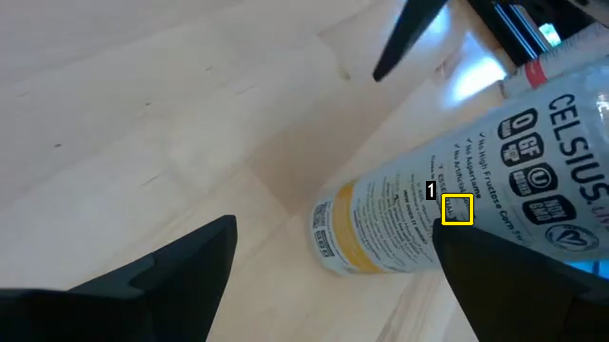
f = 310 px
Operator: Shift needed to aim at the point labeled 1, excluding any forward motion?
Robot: 4.3 cm right and 0.6 cm up, roughly.
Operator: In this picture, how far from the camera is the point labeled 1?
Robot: I'd say 11.0 cm.
